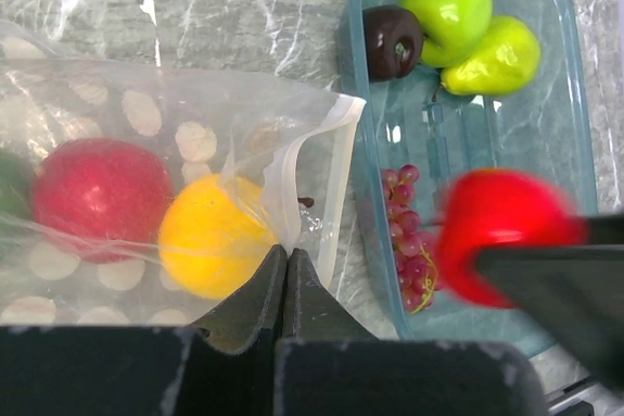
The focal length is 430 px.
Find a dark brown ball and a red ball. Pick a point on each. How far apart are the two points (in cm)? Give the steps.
Dark brown ball: pixel (392, 40), depth ~ 32.7 cm
Red ball: pixel (99, 189), depth ~ 23.6 cm
Difference in the image plane ~ 21.7 cm
Depth difference = 32.7 - 23.6 = 9.1 cm
Distance = sqrt(difference in the image plane**2 + depth difference**2) = sqrt(21.7**2 + 9.1**2) = 23.5 cm
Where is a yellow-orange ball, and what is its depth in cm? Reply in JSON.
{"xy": [215, 236], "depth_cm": 23.8}
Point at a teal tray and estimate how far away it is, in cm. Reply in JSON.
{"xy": [576, 86], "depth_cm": 40.1}
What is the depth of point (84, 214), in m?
0.236
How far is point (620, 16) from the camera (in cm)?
56.7
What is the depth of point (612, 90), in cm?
55.9
